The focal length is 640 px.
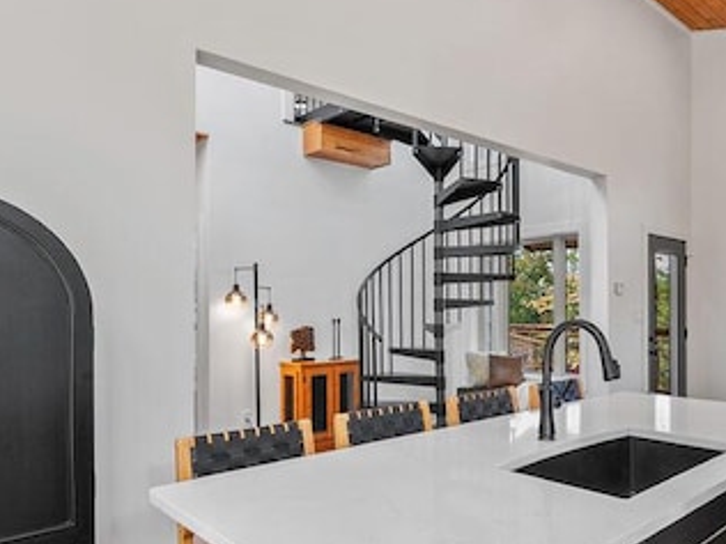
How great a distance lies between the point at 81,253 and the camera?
9.13ft

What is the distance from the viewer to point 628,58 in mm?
5716

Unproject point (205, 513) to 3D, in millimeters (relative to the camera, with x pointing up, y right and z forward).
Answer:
(-514, -323, 1398)

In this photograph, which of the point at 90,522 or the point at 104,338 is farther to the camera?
the point at 104,338

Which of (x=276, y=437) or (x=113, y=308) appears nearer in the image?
(x=276, y=437)

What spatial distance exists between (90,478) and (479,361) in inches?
216

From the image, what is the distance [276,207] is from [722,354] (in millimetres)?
4808

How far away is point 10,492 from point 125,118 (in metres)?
1.52

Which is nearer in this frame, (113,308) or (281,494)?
(281,494)

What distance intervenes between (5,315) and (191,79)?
1.35 meters

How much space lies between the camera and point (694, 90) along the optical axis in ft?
21.7

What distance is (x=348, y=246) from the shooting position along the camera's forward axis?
22.0 feet

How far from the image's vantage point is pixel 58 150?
9.04ft

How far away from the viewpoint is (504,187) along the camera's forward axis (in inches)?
246

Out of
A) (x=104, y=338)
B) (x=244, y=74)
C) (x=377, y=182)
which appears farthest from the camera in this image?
(x=377, y=182)

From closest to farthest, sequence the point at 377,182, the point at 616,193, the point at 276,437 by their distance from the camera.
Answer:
the point at 276,437
the point at 616,193
the point at 377,182

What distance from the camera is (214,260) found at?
19.0 feet

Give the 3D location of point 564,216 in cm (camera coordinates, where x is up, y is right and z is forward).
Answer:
(63, 236, 724)

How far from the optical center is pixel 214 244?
582 cm

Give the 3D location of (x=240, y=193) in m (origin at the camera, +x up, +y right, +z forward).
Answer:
(0.68, -1.04, 6.00)

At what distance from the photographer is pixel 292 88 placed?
3.50 meters

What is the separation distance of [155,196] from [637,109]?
4.67m

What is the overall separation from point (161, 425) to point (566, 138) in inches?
145
